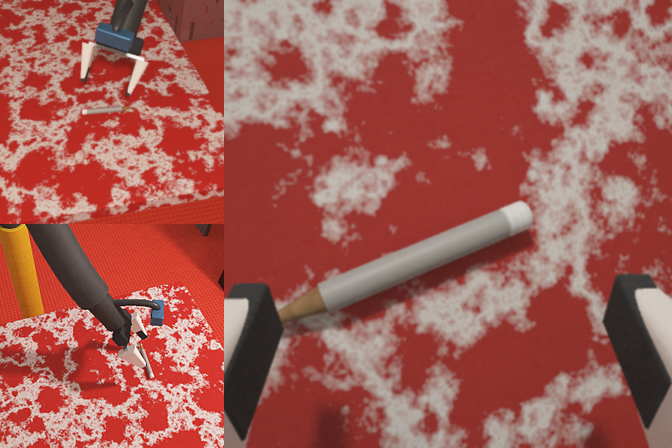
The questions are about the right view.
the pen at (409, 262) → the point at (254, 270) length = 5.0 cm
front-most of the pen at (409, 262), the point at (577, 86) = the pen at (409, 262)
the point at (577, 86) → the point at (497, 60) length = 3.3 cm
viewer distance to the point at (545, 262) = 16.3 cm
the point at (601, 86) distance from viewpoint = 17.4 cm
the point at (428, 282) depth (from camera) = 15.3 cm
